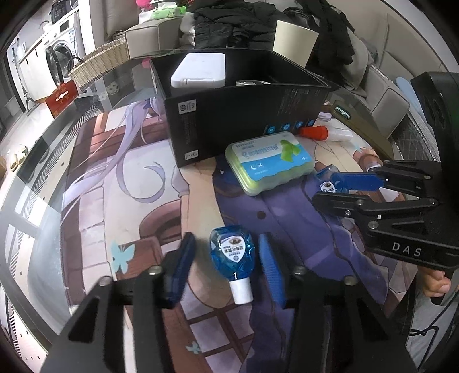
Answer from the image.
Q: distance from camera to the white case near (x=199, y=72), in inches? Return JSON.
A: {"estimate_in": 4.2}
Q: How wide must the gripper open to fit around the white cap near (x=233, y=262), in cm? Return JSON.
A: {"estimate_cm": 2.7}
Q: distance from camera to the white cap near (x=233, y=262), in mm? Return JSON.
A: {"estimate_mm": 106}
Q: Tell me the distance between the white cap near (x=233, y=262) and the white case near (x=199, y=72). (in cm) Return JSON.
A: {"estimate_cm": 13.5}
